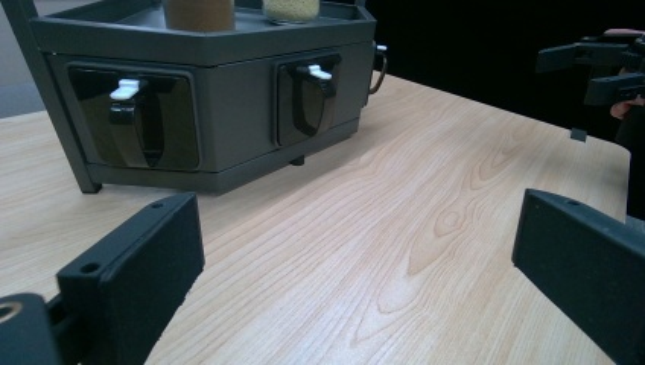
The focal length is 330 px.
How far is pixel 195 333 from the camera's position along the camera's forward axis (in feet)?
0.674

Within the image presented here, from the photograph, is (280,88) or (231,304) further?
(280,88)

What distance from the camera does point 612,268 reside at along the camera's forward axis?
2.66 inches

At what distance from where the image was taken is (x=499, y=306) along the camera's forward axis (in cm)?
24.4

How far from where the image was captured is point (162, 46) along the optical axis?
24.1cm

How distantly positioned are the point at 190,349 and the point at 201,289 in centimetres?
4.4

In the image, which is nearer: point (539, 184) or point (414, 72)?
point (539, 184)

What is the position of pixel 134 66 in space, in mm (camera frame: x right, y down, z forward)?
(-142, -88, 247)

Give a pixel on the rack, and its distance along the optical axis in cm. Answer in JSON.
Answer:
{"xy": [228, 114], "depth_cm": 28.4}

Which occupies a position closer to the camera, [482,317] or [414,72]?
[482,317]

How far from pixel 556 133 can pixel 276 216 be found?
514 millimetres

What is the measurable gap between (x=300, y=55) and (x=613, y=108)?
0.399m

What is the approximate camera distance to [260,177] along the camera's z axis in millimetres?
355

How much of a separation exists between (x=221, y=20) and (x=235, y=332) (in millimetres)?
251

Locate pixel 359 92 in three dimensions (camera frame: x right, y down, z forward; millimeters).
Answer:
(46, -114, 412)

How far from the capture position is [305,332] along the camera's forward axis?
0.213 metres

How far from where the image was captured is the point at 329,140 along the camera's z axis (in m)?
0.418

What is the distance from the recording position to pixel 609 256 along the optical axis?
68mm
